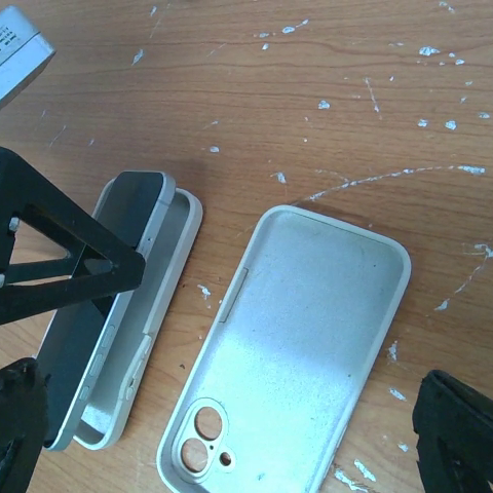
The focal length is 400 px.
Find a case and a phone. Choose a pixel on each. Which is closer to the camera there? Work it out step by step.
Case: pixel (303, 320), depth ≈ 19.4 cm
Phone: pixel (135, 202), depth ≈ 21.5 cm
Depths: 19.4 < 21.5
Closer: case
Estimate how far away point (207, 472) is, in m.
0.197
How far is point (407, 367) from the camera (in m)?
0.174
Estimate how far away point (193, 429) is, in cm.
20.5
